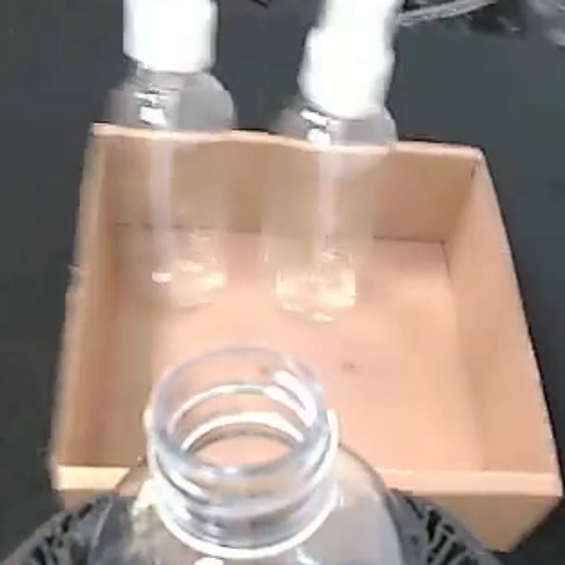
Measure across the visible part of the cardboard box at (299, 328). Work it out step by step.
Physical size ≈ 15.3 cm
Opposite edges: (67, 305), (530, 352)
Size in the image = √((530 − 67)² + (352 − 305)²) = 465 px
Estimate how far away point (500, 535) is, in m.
0.277
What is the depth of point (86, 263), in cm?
27.7
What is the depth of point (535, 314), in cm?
33.7
